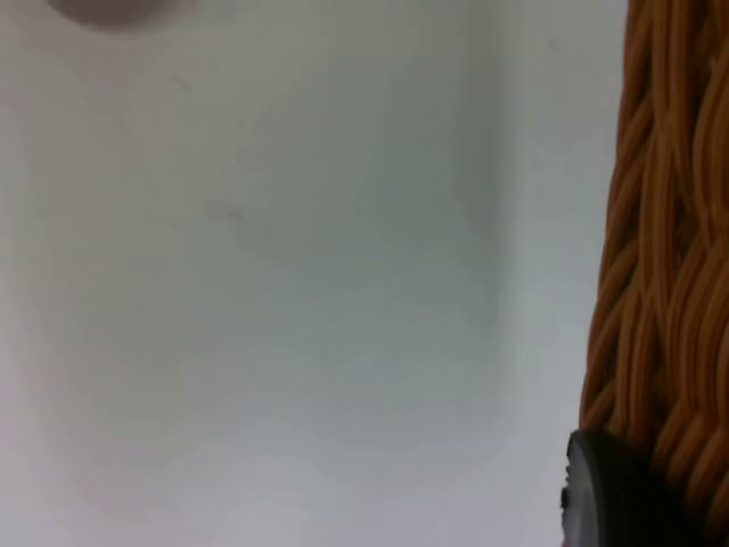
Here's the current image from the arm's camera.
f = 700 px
Let me know the depth of pixel (x=604, y=184). [cm]
39.3
Would you say pixel (x=555, y=210) sits under 30 centimeters away from the camera? Return a boolean.
false
Distance of pixel (x=604, y=184) relative to pixel (x=194, y=460)? [cm]
26.2
Please tell me the depth of pixel (x=177, y=272) as seen from the camera. [cm]
30.1
depth from camera for pixel (x=483, y=384)
[cm]
36.8
